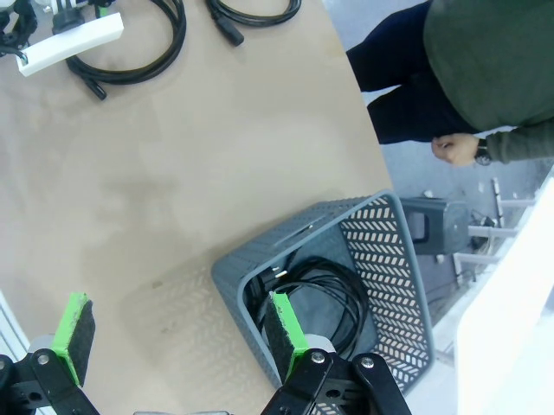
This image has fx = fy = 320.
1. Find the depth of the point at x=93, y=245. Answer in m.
0.374 m or so.
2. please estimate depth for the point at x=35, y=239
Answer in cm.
It's 35.3 cm away.
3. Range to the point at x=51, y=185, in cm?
Around 35.8 cm.
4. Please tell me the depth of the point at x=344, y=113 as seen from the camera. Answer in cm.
Looks like 38.5 cm.
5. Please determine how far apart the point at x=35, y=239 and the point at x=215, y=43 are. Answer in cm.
Around 37.1 cm.
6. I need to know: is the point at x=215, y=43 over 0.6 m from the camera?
No
